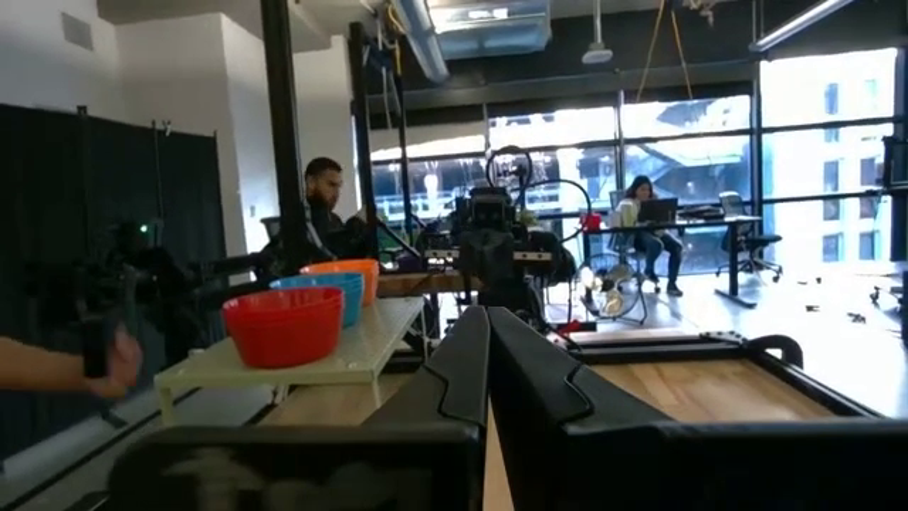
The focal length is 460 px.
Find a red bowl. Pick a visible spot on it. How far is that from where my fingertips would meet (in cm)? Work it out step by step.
Where the fingertips would meet: pixel (496, 332), depth ~ 10.9 cm
Red bowl: pixel (281, 324), depth ~ 42.0 cm
Ahead = object depth - fingertip depth = 42.0 - 10.9 = 31.1 cm
Right of the fingertips ~ -16.5 cm
Down from the fingertips ~ 4.6 cm
Straight-line distance = sqrt(ahead**2 + right**2 + down**2) = sqrt(31.1**2 + (-16.5)**2 + 4.6**2) = 35.5 cm
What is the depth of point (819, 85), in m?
4.33
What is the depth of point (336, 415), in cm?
63.7
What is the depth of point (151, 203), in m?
2.98
